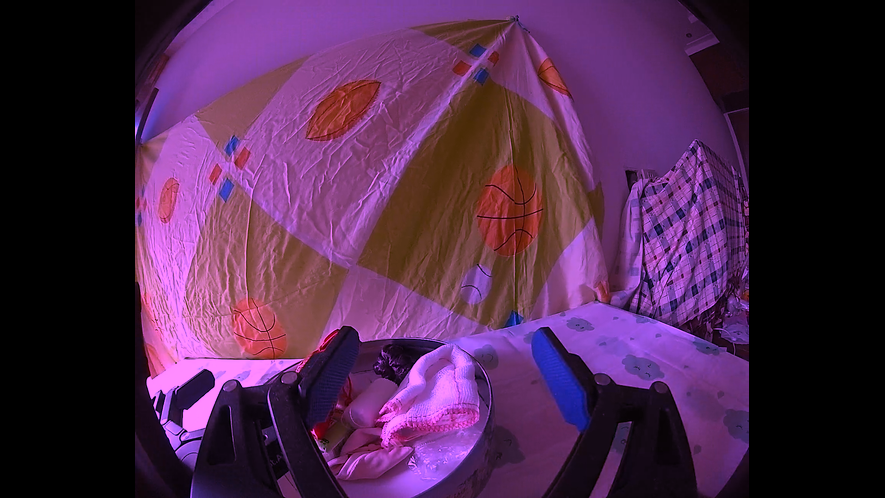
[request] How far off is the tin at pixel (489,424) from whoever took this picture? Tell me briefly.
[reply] Estimated at 139 mm.
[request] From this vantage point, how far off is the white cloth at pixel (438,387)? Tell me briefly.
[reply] Roughly 188 mm.
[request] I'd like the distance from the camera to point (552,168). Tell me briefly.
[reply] Somewhere near 401 mm.
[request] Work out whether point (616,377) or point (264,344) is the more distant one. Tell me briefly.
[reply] Point (264,344), I'd say.
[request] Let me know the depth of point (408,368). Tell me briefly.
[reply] Estimated at 285 mm.
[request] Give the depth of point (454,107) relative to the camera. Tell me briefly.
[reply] 360 mm from the camera.
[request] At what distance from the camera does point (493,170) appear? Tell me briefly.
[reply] 402 mm or so.
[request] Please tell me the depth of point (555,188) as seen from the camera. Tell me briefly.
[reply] Approximately 408 mm.
